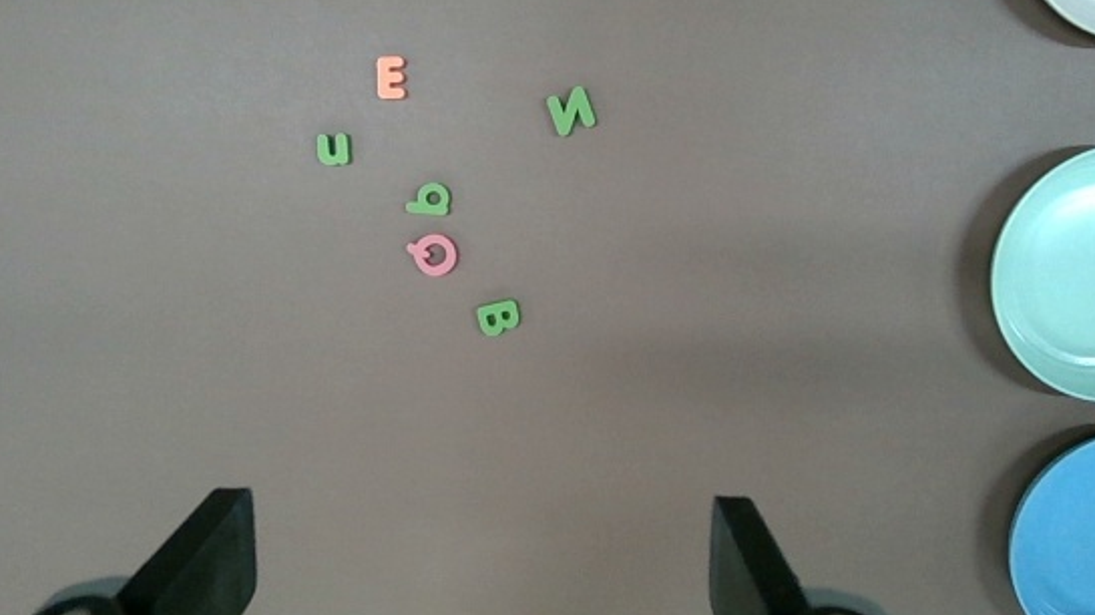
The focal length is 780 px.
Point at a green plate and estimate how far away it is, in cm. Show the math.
Location: (1081, 250)
Endpoints: (1079, 155), (1079, 396)
Span in pixels = 396 − 155 = 241 px
Real span ≈ 18.5 cm
Depth = focal length × real span ÷ span in pixels = 780 × 18.5 ÷ 241 = 59.9 cm
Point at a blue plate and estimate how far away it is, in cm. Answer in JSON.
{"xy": [1091, 527], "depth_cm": 62.2}
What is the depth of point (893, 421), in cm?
62.0
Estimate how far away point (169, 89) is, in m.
0.603
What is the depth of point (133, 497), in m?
0.642
